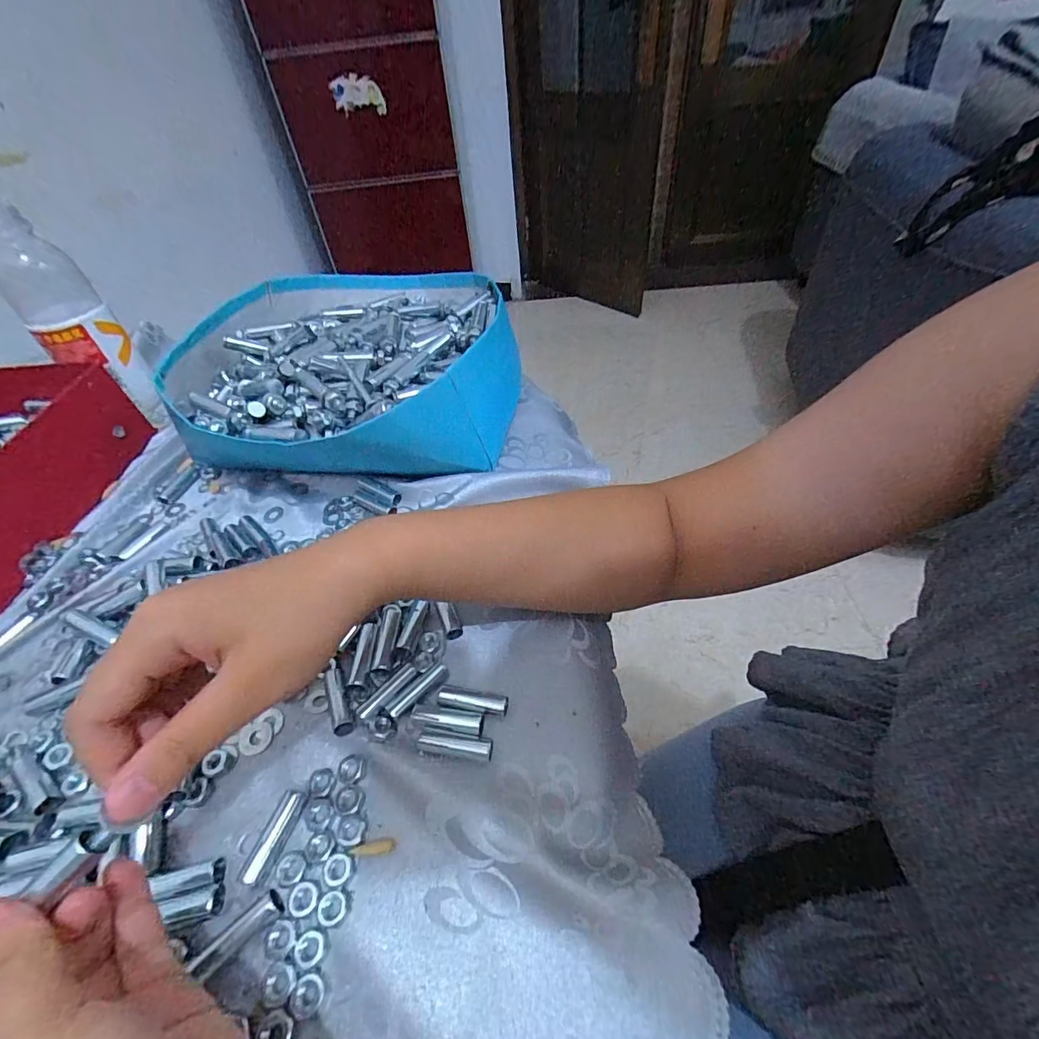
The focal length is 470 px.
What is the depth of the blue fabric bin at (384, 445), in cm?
45.0
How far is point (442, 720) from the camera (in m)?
0.26
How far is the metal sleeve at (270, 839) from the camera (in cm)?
22.7
